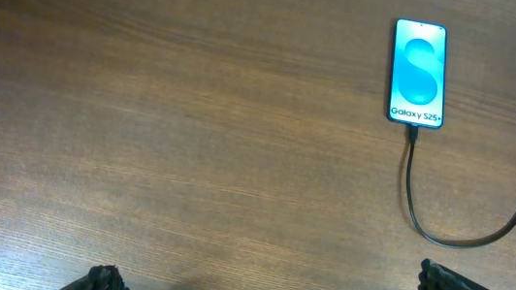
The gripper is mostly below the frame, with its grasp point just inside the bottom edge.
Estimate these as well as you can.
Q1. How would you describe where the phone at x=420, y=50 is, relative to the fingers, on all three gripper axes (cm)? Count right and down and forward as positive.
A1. [20.2, -3.1, 39.6]

